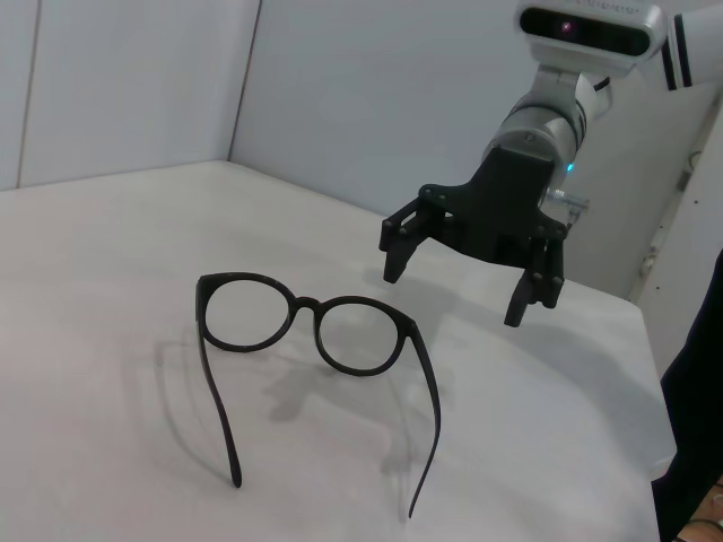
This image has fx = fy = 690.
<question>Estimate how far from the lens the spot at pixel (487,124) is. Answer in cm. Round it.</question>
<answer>84 centimeters</answer>
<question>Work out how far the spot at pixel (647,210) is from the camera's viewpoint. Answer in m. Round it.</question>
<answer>1.75 meters</answer>
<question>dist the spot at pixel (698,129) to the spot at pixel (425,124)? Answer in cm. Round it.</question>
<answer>113 centimeters</answer>
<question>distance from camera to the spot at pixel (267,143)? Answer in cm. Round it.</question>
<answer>94 centimeters</answer>
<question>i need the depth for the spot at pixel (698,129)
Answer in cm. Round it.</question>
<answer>169 centimeters</answer>
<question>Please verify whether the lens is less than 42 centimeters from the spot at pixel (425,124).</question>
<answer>No</answer>
